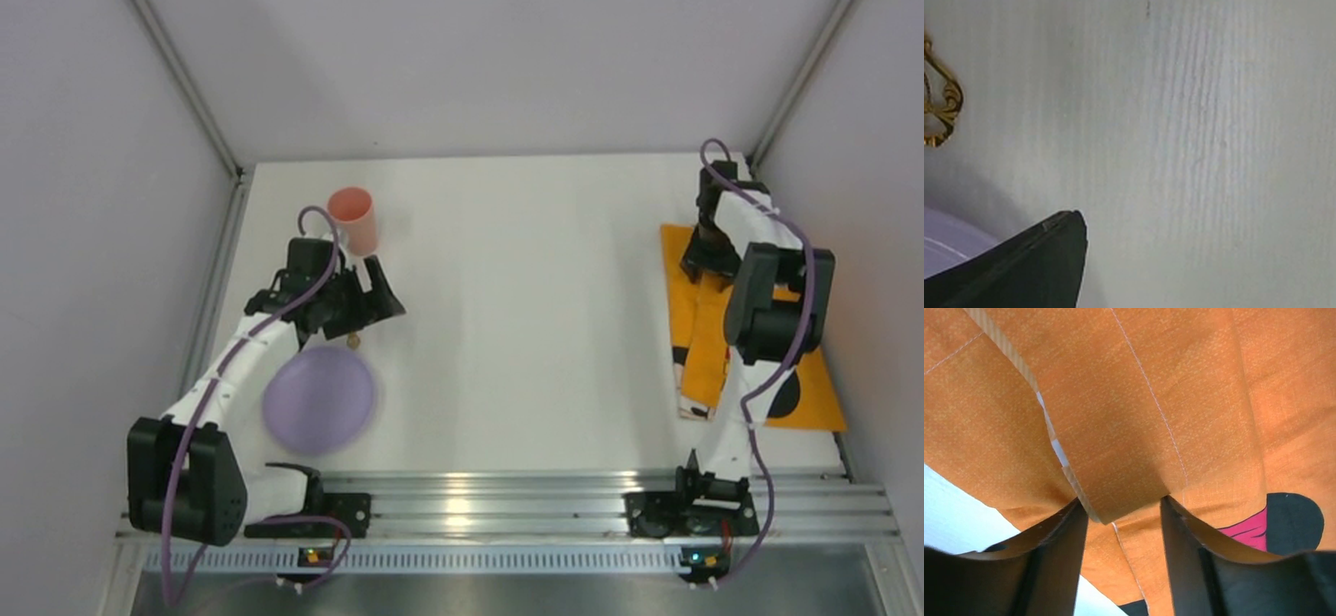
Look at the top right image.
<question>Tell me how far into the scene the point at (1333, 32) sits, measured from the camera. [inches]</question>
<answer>10.1 inches.</answer>
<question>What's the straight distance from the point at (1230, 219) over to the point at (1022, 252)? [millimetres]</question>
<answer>166 millimetres.</answer>
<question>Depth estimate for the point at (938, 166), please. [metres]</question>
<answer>0.229 metres.</answer>
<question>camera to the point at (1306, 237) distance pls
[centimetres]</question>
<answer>28.4 centimetres.</answer>
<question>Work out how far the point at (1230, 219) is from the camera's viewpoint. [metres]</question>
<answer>0.269 metres.</answer>
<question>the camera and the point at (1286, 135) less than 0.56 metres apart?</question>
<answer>Yes.</answer>
